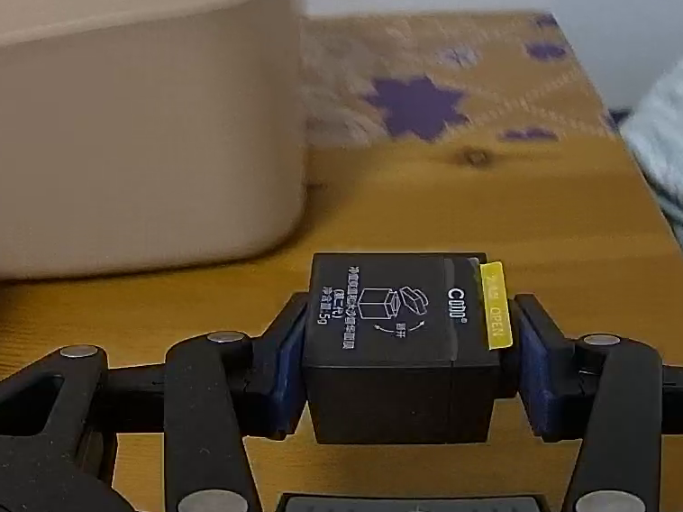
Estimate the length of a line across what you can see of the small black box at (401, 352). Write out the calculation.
True size ≈ 3.8 cm
Edges: (401, 253), (401, 443)
Apparent size = 443 - 253 = 190 px
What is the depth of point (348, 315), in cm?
12.3
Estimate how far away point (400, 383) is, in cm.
11.7
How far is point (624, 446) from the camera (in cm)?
6.9
